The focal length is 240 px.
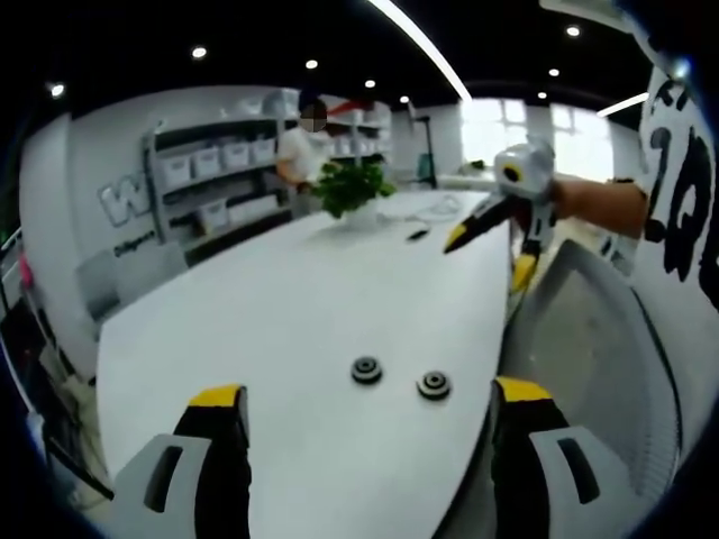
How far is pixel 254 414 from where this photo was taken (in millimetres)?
268

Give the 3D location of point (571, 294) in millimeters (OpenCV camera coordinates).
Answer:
(264, 23, 223)

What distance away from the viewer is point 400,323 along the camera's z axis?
426mm

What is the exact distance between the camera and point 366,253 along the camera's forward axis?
2.539 ft

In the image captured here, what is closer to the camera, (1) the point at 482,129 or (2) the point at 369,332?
(2) the point at 369,332

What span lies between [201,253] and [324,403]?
2.719 metres

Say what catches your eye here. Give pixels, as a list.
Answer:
- dark ceiling (282,34)
- long strip light (427,45)

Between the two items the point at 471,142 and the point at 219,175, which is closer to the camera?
the point at 219,175

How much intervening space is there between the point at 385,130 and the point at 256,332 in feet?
15.754

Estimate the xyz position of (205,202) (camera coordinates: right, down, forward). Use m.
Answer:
(-1.865, -0.857, 2.222)

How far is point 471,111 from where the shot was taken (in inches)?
149.73

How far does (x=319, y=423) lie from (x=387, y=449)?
92mm

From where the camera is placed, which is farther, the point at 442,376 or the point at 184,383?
the point at 184,383

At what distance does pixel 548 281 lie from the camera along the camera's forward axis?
287 mm

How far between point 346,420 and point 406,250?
572mm

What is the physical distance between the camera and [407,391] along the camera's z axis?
29.2cm

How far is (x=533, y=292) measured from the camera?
323 mm

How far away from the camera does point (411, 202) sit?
4.930 feet
